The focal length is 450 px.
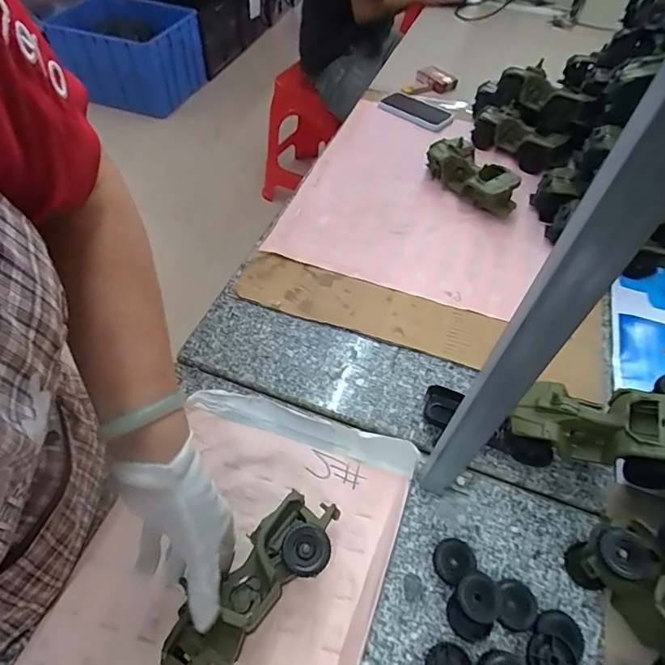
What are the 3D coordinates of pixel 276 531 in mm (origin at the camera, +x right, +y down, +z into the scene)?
(-53, 186, 423)

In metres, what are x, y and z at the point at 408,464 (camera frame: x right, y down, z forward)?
(0.088, 0.152, 0.517)

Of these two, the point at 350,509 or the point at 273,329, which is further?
the point at 273,329

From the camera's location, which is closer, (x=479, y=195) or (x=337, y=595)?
(x=337, y=595)

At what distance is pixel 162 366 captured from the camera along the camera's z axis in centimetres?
33.2

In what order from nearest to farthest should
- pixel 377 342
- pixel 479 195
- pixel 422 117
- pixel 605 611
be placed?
pixel 605 611, pixel 377 342, pixel 479 195, pixel 422 117

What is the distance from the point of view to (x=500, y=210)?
0.80 m

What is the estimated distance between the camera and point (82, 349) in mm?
319

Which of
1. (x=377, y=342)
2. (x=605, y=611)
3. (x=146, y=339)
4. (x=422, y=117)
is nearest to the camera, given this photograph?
(x=146, y=339)

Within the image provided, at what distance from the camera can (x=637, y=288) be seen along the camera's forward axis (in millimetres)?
766

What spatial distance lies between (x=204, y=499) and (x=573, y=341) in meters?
0.58

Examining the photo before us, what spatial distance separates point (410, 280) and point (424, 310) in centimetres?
5.9

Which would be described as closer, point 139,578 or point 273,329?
point 139,578

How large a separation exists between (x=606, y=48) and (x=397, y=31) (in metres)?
1.11

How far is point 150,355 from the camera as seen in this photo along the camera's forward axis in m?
0.33

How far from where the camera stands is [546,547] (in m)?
0.49

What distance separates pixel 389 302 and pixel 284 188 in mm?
1461

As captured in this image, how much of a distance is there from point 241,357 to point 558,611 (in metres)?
0.46

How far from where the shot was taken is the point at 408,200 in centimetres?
83.9

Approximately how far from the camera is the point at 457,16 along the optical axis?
1623 mm

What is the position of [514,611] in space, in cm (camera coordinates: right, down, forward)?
(18.4, 28.1, 45.4)

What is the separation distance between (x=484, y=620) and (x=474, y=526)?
0.316ft

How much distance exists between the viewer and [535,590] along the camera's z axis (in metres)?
0.47
